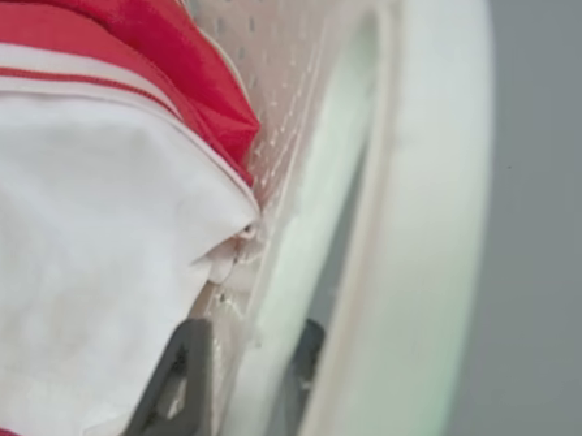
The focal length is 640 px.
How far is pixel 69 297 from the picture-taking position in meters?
0.194

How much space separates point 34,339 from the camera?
19.2 cm

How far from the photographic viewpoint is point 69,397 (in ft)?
0.630

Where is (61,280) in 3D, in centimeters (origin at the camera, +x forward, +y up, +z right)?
(19.4, -1.9, -7.1)

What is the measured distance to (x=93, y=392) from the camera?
0.193 m

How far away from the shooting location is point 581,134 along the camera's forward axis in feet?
1.461

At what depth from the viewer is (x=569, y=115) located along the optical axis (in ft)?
1.469

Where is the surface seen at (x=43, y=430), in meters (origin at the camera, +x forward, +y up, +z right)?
(0.190, -0.066, -0.078)

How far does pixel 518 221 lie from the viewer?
42.3cm

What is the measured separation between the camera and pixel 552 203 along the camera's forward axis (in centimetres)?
43.1

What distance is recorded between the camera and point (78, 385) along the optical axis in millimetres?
193
